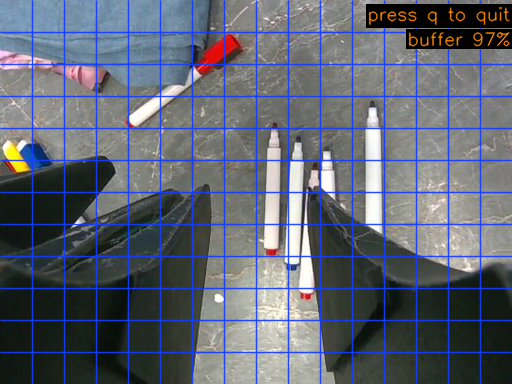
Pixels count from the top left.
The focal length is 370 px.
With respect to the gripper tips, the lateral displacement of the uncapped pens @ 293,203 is 2 cm to the right.
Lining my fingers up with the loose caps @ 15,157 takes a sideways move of 21 cm to the left.
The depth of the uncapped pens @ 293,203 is 24 cm.
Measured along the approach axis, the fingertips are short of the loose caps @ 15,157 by 12 cm.
